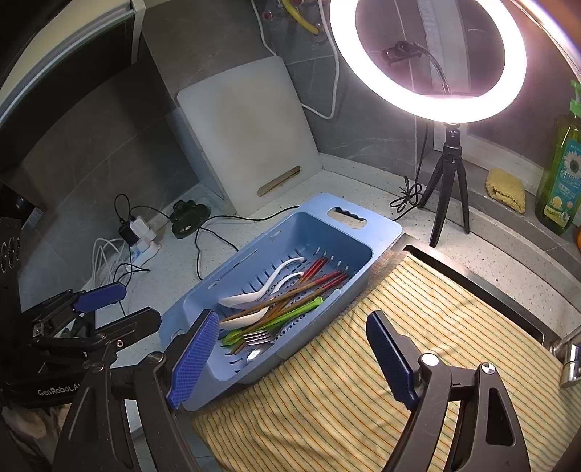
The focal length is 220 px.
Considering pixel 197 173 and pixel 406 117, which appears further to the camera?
pixel 197 173

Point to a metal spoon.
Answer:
(254, 356)

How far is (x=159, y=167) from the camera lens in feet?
1.954

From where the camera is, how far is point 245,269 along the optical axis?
37.7cm

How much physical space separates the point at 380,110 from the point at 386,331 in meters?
0.436

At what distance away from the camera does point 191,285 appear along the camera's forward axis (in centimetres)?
45.8

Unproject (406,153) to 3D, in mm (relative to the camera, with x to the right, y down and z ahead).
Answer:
(233, -204, 389)

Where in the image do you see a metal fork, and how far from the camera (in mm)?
(256, 337), 321 mm

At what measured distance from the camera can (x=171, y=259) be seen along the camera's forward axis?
1.774 feet

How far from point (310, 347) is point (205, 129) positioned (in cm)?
46.5

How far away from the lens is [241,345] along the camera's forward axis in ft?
1.062

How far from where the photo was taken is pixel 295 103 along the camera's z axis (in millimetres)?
482

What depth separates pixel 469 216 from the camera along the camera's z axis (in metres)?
0.334

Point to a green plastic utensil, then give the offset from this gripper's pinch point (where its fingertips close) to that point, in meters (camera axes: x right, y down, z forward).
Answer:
(291, 312), offset (-0.004, 0.055, 0.206)

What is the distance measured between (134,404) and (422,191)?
0.740 m

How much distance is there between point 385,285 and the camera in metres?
0.299

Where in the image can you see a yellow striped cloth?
(436, 327)

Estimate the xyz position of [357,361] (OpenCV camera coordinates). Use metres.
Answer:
(0.080, 0.134, 0.247)

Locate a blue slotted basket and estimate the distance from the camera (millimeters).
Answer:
(381, 227), 312 millimeters

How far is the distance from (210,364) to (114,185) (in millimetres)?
631

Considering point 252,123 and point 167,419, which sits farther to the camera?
point 252,123

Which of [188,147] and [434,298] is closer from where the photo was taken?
[434,298]
